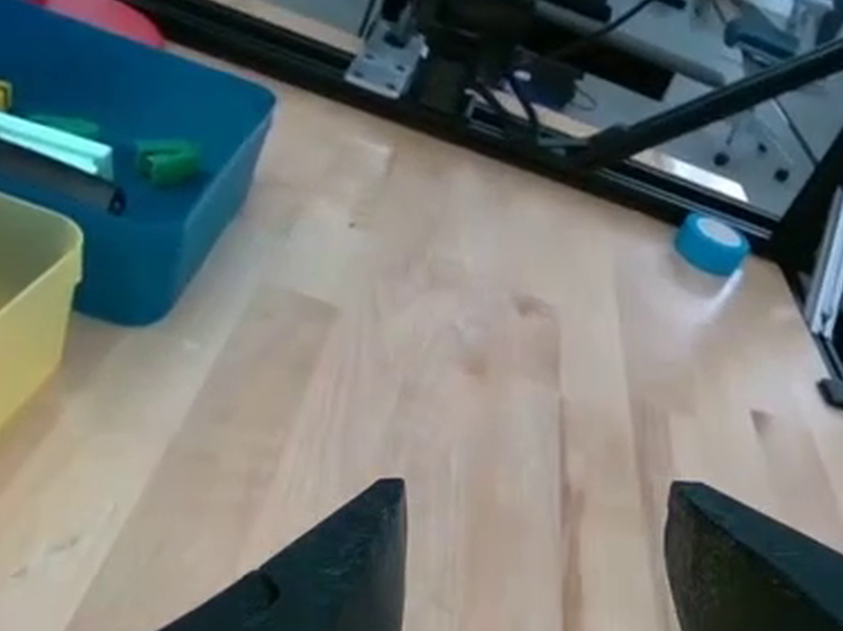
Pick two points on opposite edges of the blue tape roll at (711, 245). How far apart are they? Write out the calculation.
Physical span ≈ 6.2 cm
Opposite edges: (679, 229), (743, 261)
Span in the image = √((743 - 679)² + (261 - 229)²) = 72 px
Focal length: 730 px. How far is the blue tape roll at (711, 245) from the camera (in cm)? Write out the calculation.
Depth = focal length × physical span / span in the image = 730 × 6.2 / 72 = 62.9 cm
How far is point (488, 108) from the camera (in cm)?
67.6
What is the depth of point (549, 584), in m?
0.331
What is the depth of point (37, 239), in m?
0.311
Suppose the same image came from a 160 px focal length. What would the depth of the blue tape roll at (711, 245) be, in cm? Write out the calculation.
Depth = focal length × physical span / span in the image = 160 × 6.2 / 72 = 13.8 cm
